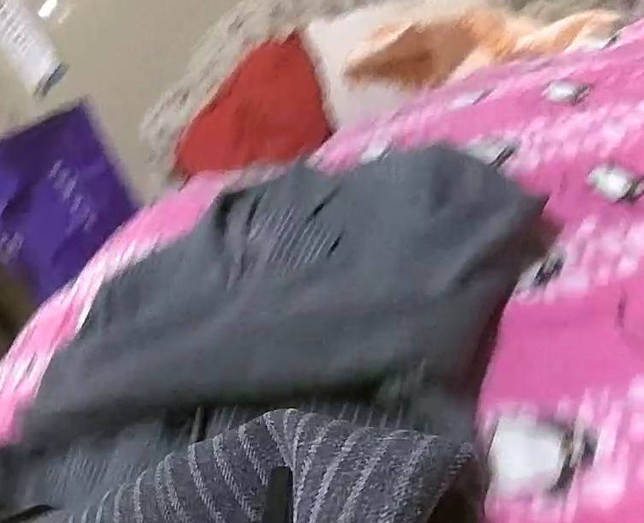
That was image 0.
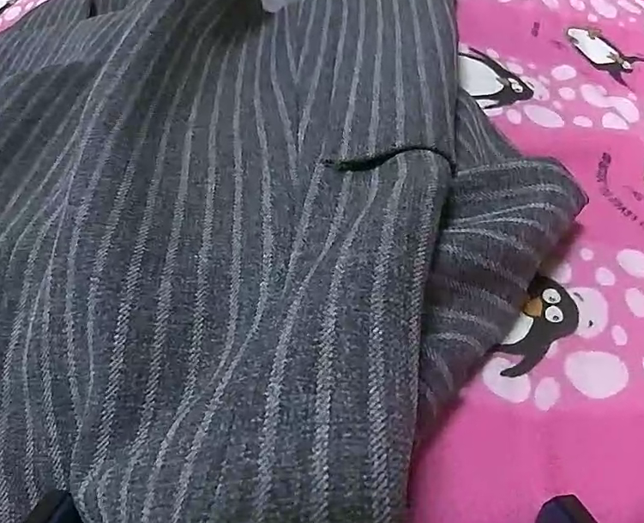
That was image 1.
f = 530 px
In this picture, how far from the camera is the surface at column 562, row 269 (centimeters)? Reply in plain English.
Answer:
Approximately 15.3 cm.
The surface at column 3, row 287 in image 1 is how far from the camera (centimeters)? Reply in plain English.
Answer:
It's about 12.2 cm away.
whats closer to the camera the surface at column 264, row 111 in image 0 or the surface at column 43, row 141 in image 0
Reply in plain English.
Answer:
The surface at column 43, row 141 in image 0 is in front.
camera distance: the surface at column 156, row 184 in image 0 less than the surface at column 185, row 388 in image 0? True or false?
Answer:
false
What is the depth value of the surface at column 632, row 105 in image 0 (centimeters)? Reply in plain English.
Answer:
36.5 cm.
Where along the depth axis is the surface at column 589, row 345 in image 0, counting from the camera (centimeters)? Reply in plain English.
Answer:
The depth is 23.9 cm.
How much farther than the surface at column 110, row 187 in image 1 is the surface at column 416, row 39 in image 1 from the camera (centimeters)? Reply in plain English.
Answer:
6.3 cm more distance.
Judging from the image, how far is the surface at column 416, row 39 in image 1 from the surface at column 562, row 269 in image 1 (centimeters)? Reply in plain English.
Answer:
Around 10.5 cm.
